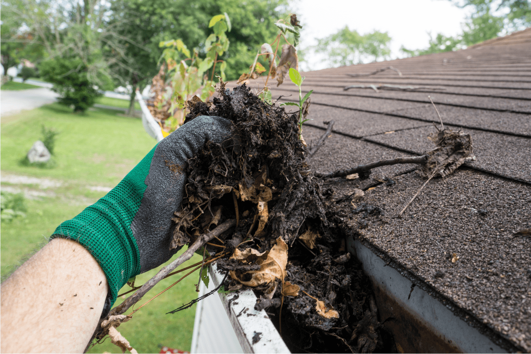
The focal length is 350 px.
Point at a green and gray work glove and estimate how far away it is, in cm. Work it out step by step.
Location: (143, 206)
Opposite edges: (100, 263), (209, 117)
Size in the image = √((209 - 100)² + (263 - 117)²) = 182 px
Real size ≈ 15.6 cm
Distance = focal length · real size / size in the image = 350 · 15.6 / 182 = 30.0 cm
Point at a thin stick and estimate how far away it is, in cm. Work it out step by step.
Location: (171, 267)
Opposite edges: (107, 317), (232, 218)
Size in the image = √((232 - 107)² + (317 - 218)²) = 159 px
Real size ≈ 12.8 cm
Distance = focal length · real size / size in the image = 350 · 12.8 / 159 = 28.2 cm
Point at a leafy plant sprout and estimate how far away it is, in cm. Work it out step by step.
Location: (194, 69)
Opposite edges: (163, 133), (225, 13)
Size in the image = √((225 - 163)² + (133 - 13)²) = 135 px
Real size ≈ 25.2 cm
Distance = focal length · real size / size in the image = 350 · 25.2 / 135 = 65.3 cm
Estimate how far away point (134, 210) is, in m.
0.294
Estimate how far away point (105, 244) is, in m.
0.274
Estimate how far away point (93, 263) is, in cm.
27.0
